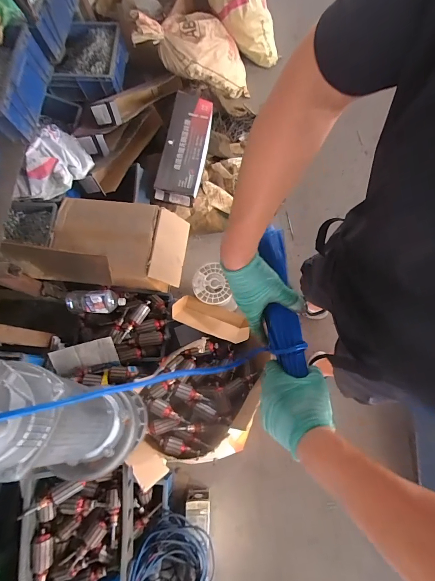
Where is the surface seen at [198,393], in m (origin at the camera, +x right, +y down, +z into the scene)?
(-0.064, 0.407, 1.191)

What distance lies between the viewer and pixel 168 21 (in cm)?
156.5

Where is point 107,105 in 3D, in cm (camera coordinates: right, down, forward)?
(-49.3, -84.4, 143.7)

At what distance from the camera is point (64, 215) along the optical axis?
1297 mm

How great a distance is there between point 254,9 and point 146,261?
1463 mm

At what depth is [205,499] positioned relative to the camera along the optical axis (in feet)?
3.911

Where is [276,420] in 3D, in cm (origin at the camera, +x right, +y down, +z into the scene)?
(8.5, 18.0, 40.7)

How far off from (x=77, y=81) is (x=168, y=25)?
1.779 ft

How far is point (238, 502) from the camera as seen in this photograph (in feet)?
4.303

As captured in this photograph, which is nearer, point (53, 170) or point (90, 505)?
point (90, 505)

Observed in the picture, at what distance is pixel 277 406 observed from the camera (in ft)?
1.316

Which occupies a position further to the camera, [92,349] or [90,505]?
[92,349]

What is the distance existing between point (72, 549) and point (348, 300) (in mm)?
1208

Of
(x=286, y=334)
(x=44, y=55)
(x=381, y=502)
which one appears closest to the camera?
(x=381, y=502)

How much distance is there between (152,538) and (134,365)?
614 millimetres

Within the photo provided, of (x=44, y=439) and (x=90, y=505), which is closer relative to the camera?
(x=44, y=439)

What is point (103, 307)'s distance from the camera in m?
1.304

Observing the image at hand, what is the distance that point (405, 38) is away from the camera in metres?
0.262

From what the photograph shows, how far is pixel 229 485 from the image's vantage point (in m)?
1.306

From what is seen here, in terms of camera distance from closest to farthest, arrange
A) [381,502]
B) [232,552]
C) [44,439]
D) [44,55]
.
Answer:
[381,502], [44,439], [44,55], [232,552]

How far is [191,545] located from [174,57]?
7.177ft

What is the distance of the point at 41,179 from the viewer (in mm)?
1217

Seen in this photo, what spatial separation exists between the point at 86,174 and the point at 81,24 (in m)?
0.891
